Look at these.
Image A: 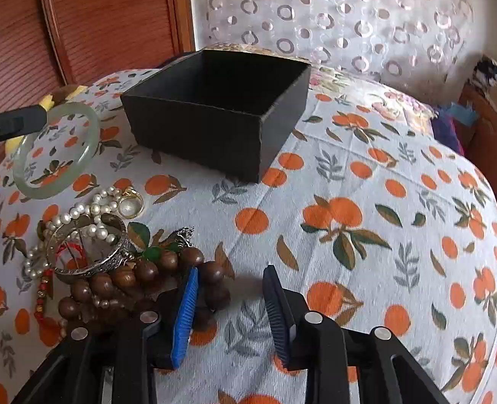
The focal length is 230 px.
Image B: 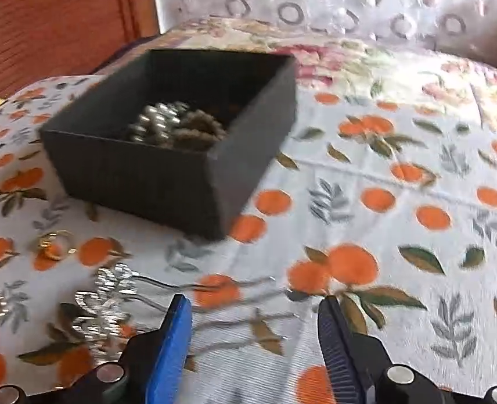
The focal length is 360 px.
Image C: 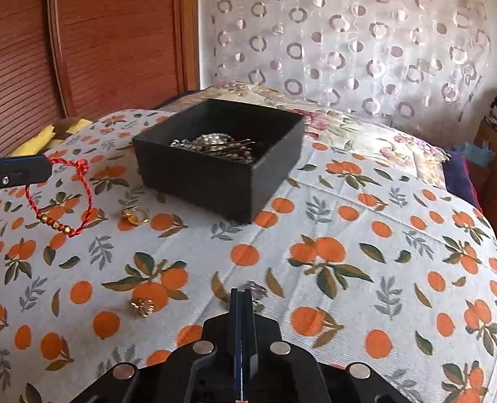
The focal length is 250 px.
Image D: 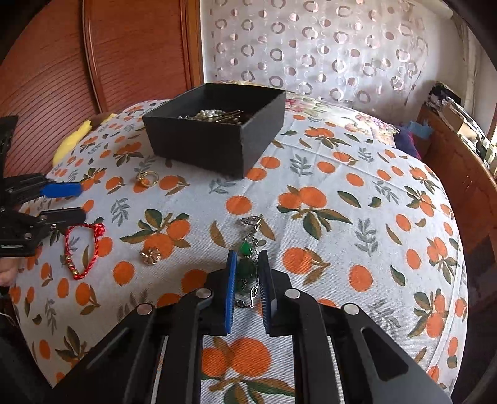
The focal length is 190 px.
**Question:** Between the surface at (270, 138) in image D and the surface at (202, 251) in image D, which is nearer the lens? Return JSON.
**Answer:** {"value": "surface at (202, 251) in image D"}

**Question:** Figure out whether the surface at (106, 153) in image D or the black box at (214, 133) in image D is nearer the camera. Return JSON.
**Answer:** {"value": "black box at (214, 133) in image D"}

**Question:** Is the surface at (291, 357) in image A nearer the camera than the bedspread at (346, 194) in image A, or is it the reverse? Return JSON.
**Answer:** {"value": "surface at (291, 357) in image A"}

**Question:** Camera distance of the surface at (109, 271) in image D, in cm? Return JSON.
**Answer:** {"value_cm": 12.0}

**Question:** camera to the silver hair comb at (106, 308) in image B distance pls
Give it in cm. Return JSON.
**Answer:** {"value_cm": 16.3}

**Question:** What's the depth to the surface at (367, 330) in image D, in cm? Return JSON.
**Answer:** {"value_cm": 5.1}

